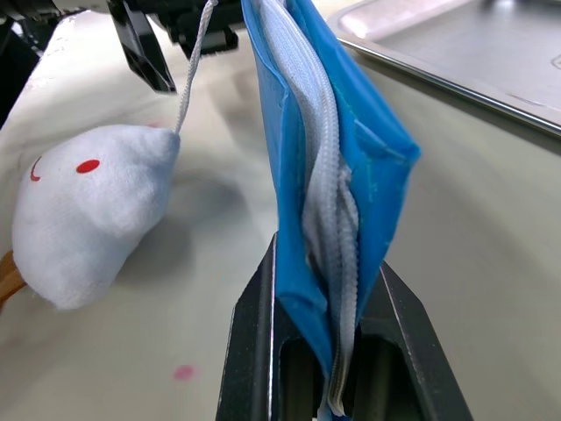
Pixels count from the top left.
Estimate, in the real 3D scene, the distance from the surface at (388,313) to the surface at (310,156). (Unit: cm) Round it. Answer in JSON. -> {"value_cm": 3}
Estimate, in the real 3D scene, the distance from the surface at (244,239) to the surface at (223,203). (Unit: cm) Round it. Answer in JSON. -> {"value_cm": 3}
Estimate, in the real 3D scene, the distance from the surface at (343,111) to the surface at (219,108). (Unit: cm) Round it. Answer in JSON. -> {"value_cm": 21}
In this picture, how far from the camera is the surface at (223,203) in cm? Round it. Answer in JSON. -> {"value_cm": 19}
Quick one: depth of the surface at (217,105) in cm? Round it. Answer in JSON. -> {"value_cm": 27}
